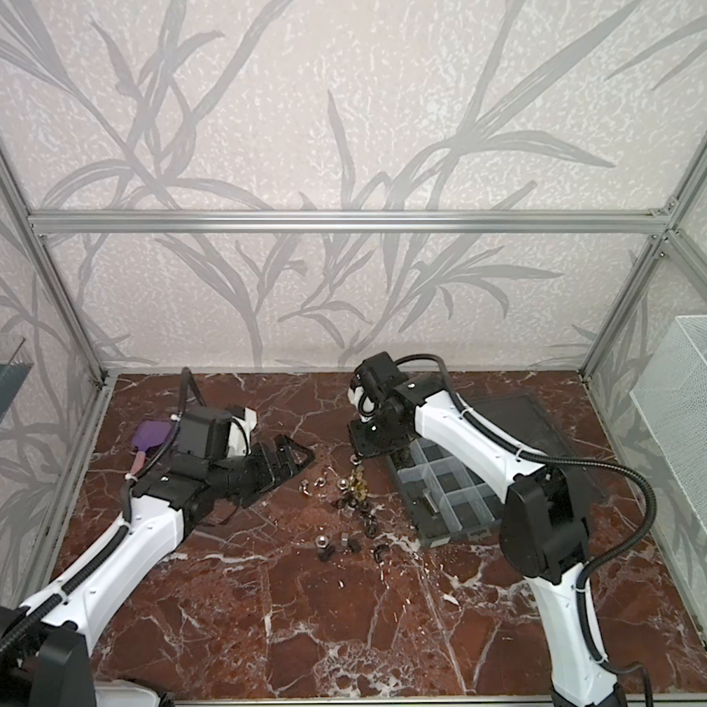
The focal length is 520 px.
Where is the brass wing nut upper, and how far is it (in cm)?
(360, 488), 102.4 cm
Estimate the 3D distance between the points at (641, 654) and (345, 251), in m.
0.886
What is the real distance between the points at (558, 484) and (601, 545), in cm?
48.0
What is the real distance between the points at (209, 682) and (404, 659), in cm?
31.0
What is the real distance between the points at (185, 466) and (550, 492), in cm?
45.6
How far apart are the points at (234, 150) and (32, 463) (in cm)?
70.5
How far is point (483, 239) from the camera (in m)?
1.026
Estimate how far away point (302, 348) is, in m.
1.230
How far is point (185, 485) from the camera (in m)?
0.613
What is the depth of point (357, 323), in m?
1.192
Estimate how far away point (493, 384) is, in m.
1.225
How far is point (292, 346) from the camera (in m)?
1.230
